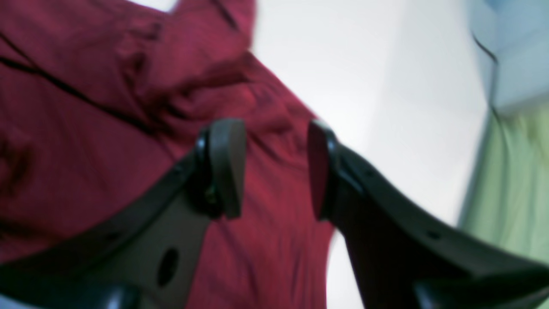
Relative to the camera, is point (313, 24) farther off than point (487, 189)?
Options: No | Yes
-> No
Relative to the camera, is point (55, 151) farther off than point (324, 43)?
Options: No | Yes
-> No
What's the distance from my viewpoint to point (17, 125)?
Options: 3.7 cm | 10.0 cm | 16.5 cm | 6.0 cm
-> 16.5 cm
